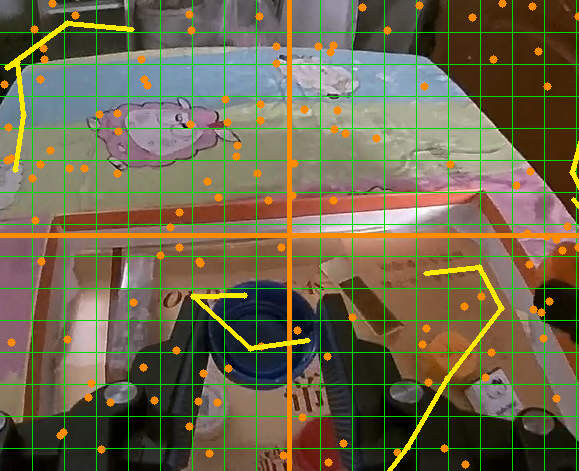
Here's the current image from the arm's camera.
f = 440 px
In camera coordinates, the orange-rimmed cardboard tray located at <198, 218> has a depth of 26.7 cm.
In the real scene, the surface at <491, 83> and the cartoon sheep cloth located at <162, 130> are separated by 75.5 cm, point to point.
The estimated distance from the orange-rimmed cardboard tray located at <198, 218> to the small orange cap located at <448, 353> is 16.7 cm.
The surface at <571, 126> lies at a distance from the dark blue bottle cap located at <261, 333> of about 73.1 cm.
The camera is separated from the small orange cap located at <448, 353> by 23.0 cm.
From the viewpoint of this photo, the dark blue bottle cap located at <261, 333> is 11.6 cm away.
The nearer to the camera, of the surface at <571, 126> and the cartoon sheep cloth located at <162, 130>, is the cartoon sheep cloth located at <162, 130>.
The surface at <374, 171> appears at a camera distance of 36.3 cm.
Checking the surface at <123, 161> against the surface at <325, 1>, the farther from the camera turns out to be the surface at <325, 1>.
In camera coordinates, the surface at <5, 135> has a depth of 34.1 cm.
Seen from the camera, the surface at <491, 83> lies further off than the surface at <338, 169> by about 47.9 cm.
